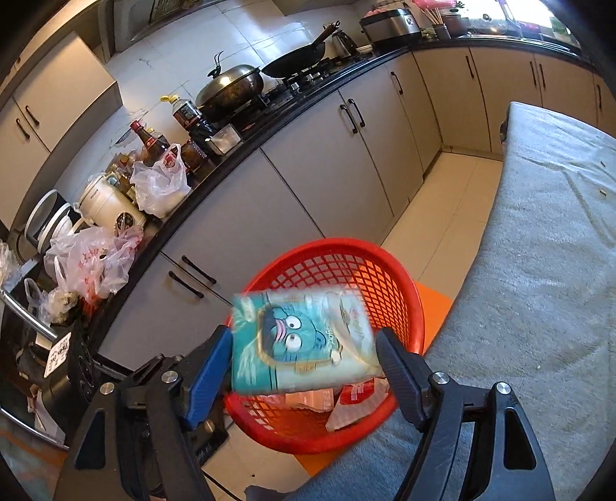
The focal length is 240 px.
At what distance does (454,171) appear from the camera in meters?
1.144

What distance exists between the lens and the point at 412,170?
110.8 cm

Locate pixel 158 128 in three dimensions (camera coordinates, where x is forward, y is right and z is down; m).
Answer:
(0.767, -0.647, -0.611)

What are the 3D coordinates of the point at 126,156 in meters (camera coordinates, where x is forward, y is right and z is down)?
(0.586, -0.623, -0.382)

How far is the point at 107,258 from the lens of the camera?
437mm

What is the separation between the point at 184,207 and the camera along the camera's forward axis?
1.738ft

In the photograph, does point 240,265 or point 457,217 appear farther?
point 457,217

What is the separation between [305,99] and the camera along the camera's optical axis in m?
0.614

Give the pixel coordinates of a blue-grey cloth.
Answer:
(538, 270)

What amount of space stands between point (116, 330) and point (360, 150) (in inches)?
40.80

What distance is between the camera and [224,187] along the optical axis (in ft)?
1.901

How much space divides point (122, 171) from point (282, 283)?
731 millimetres

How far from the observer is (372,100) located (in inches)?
30.57

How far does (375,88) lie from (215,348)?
1091 millimetres

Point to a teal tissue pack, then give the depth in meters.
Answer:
[300,343], 0.106 meters

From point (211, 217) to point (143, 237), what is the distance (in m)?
0.223

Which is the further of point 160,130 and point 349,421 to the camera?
point 160,130

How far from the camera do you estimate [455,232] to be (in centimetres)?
94.9

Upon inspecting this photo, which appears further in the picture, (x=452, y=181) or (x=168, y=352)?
(x=452, y=181)
